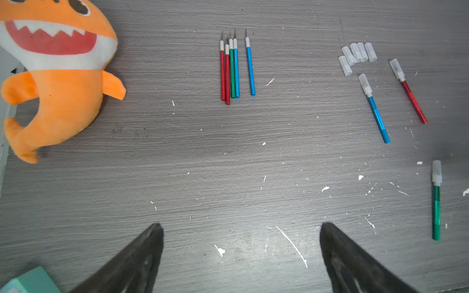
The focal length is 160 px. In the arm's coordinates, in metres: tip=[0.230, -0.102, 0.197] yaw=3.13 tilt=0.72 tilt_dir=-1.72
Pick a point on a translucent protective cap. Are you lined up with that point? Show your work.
Translucent protective cap: pixel (367, 88)
Where the gripper would land if it went straight down: (225, 201)
Offset right in the image ≈ 0.285 m
Offset up in the image ≈ 0.204 m
Image right, in the arm's axes = (cos(yaw), sin(yaw)) = (cos(3.13), sin(3.13)) = (-1.000, 0.012)
Image up, in the arm's axes = (-sin(yaw), cos(yaw)) = (-0.012, -1.000)
Move = offset right × image right + offset up × image up = 0.285 × (-1.000, 0.012) + 0.204 × (-0.012, -1.000) = (-0.287, -0.201) m
Goal = tip + move = (0.230, -0.102) + (-0.287, -0.201) = (-0.057, -0.303) m
Distance to move = √((-0.287)² + (-0.201)²) = 0.350 m
Lined up (within 0.02 m)? 0.350 ≥ 0.02, so no
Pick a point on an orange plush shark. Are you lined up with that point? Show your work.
Orange plush shark: pixel (57, 35)
Where the gripper would land if it went straight down: (225, 201)
Offset right in the image ≈ -0.222 m
Offset up in the image ≈ 0.199 m
Image right, in the arm's axes = (cos(yaw), sin(yaw)) = (cos(3.13), sin(3.13)) = (-1.000, 0.012)
Image up, in the arm's axes = (-sin(yaw), cos(yaw)) = (-0.012, -1.000)
Move = offset right × image right + offset up × image up = -0.222 × (-1.000, 0.012) + 0.199 × (-0.012, -1.000) = (0.220, -0.202) m
Goal = tip + move = (0.230, -0.102) + (0.220, -0.202) = (0.450, -0.304) m
Distance to move = √(0.220² + (-0.202)²) = 0.299 m
Lined up (within 0.02 m)? 0.299 ≥ 0.02, so no
